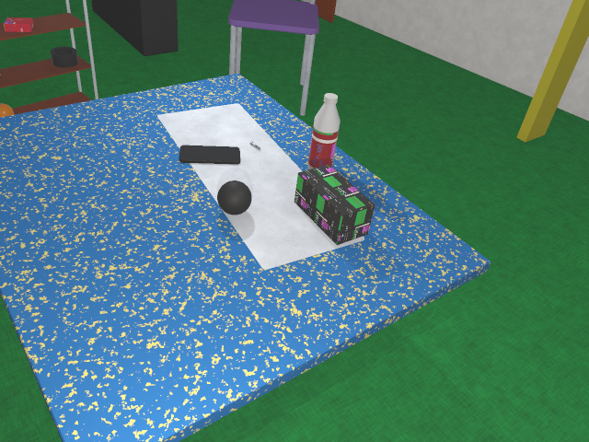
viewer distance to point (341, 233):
42.7 in
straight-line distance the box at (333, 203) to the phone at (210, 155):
14.8 in
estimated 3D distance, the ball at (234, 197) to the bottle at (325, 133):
10.9 in
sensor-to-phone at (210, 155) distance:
51.1 in
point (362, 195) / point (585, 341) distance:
47.4 in
